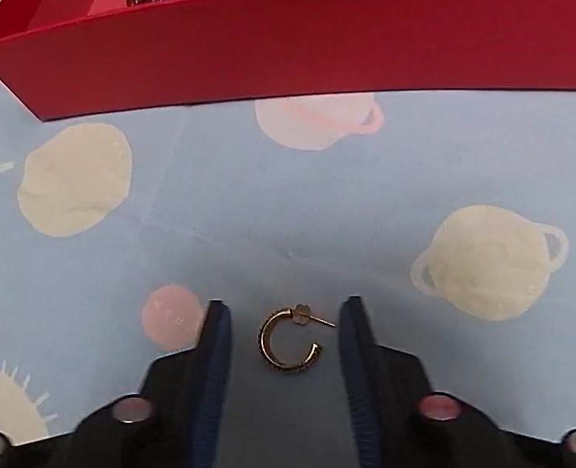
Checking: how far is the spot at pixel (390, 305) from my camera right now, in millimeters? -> 130 millimeters
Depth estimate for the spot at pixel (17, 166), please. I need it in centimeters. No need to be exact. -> 18 centimeters
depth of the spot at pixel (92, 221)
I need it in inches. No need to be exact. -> 6 inches
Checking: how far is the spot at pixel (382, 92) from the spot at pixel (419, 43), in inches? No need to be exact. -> 1 inch
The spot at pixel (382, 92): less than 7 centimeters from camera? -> No
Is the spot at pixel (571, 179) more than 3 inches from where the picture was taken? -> Yes
